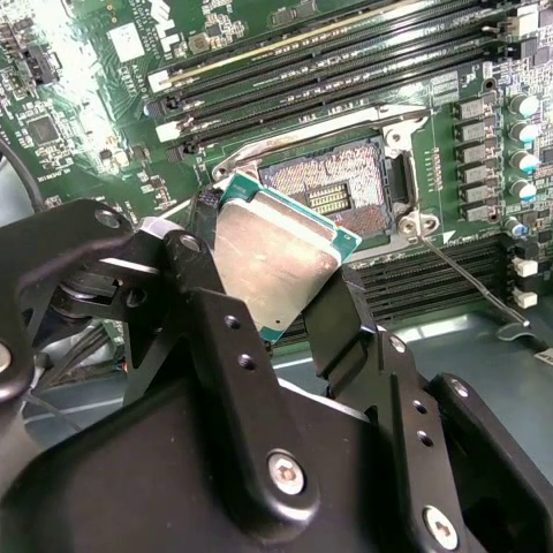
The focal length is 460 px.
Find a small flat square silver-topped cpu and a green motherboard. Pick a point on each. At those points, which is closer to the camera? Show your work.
Small flat square silver-topped cpu: pixel (270, 258), depth ≈ 14.7 cm
Green motherboard: pixel (78, 105), depth ≈ 20.7 cm
Comparison: 14.7 < 20.7
Closer: small flat square silver-topped cpu
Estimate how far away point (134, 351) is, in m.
0.114
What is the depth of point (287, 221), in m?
0.145
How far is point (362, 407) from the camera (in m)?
0.107
